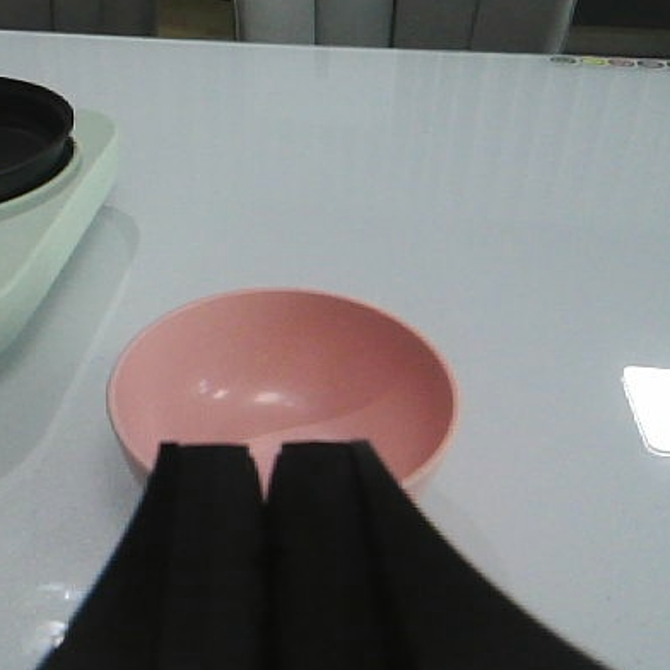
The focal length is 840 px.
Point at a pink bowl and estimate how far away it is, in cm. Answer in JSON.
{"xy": [264, 370], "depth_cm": 38.3}
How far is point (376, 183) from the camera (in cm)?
62.0
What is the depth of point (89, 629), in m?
0.08
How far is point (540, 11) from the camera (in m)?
1.16
